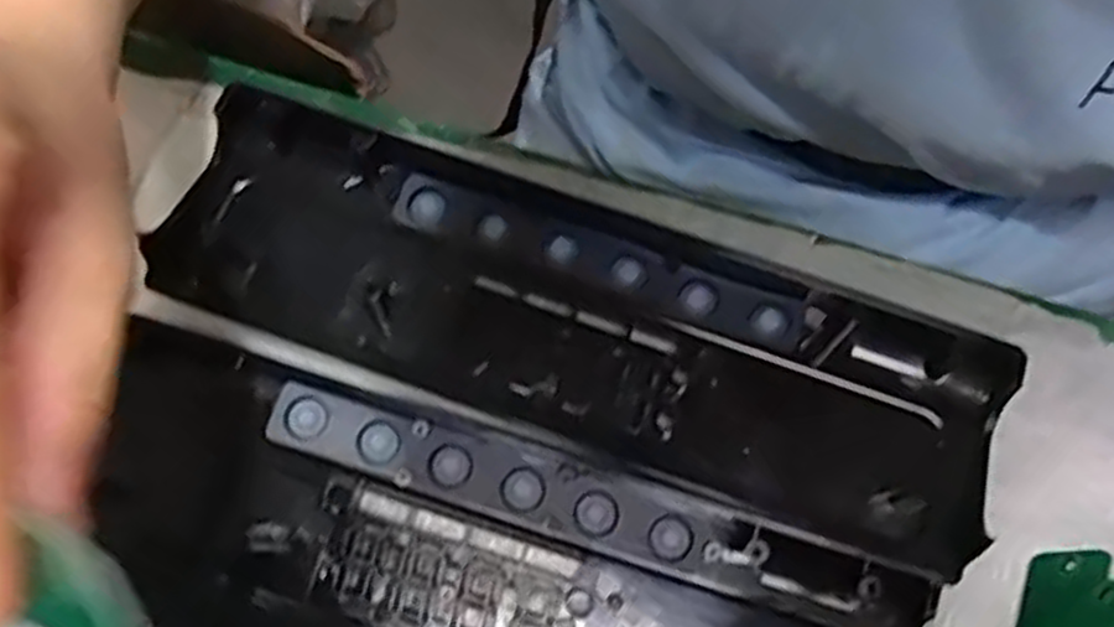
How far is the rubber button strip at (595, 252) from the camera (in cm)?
28.7
